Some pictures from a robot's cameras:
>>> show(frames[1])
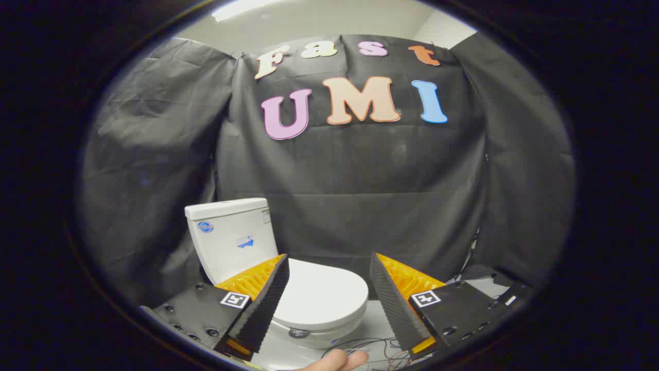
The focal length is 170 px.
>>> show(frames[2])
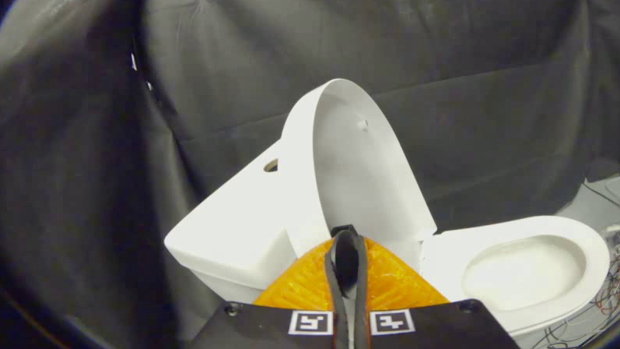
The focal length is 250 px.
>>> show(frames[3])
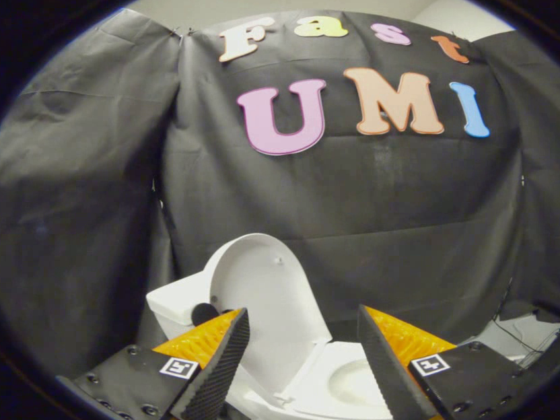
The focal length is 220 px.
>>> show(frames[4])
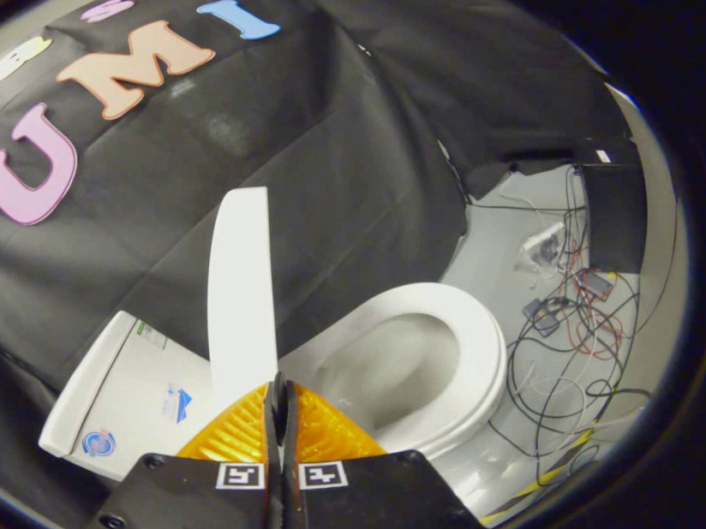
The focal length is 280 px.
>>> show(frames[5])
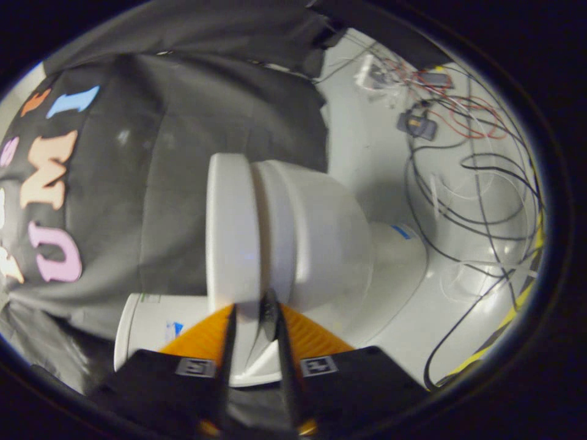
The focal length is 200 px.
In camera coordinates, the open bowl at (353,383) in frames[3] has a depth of 34.7cm.
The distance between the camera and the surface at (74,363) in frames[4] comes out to 38.0cm.
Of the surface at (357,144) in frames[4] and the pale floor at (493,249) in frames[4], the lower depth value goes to the surface at (357,144) in frames[4].
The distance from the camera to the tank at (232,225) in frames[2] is 20.7cm.
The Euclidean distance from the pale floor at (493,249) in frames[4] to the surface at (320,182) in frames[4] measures 68.7cm.
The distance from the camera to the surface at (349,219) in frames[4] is 81.0cm.
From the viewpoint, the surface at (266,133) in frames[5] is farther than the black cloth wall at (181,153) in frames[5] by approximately 9.9cm.
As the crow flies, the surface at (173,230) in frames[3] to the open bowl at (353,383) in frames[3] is 77.0cm.
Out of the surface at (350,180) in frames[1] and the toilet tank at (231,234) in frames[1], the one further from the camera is the surface at (350,180) in frames[1].
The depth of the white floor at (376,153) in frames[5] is 57.4cm.
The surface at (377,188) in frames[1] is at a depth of 76.9cm.
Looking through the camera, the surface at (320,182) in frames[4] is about 75.8cm away.
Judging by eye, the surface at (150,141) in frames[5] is 55.5cm from the camera.
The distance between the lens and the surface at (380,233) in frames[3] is 67.8cm.
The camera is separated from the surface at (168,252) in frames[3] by 66.7cm.
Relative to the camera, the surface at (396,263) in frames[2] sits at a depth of 11.0cm.
